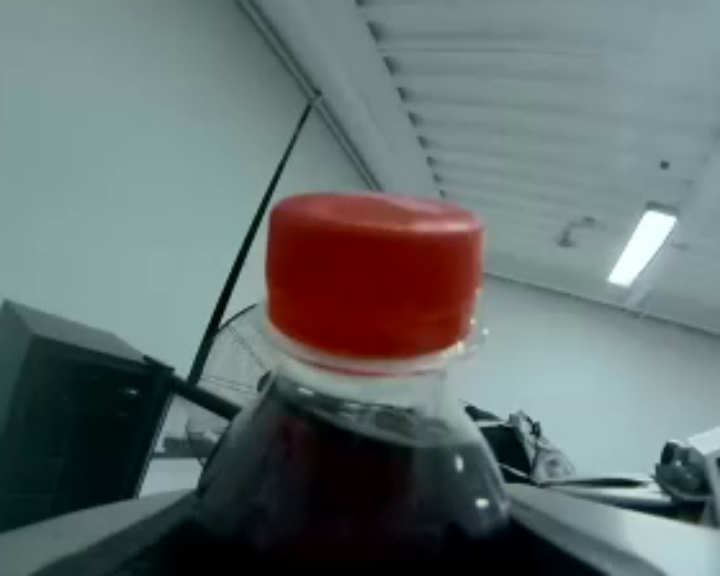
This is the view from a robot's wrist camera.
Q1. Based on this photo, what's the distance between the point at (569, 356) and the bottle located at (348, 520)?
A1. They're about 414.4 cm apart.

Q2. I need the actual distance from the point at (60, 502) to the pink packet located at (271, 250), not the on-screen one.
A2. No pink packet in view, so I can't say.

Q3. Distance from camera: which is greater, the point at (394, 281) or the point at (37, 376)?
A3. That would be the point at (37, 376).

